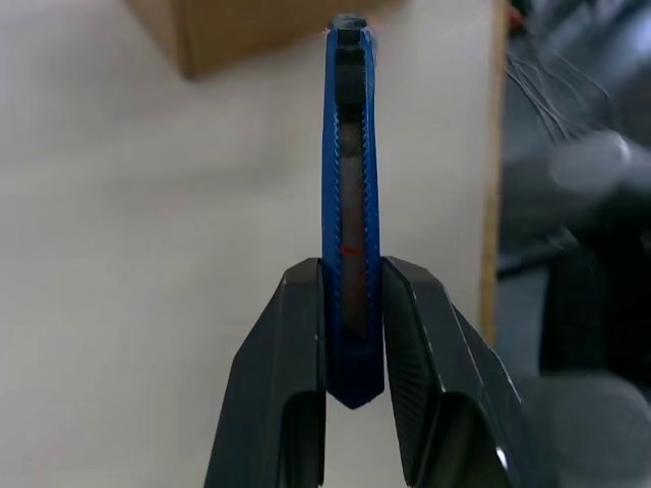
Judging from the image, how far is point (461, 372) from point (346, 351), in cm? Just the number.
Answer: 2.9
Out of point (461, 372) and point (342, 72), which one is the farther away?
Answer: point (342, 72)
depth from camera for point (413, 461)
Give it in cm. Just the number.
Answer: 6.7
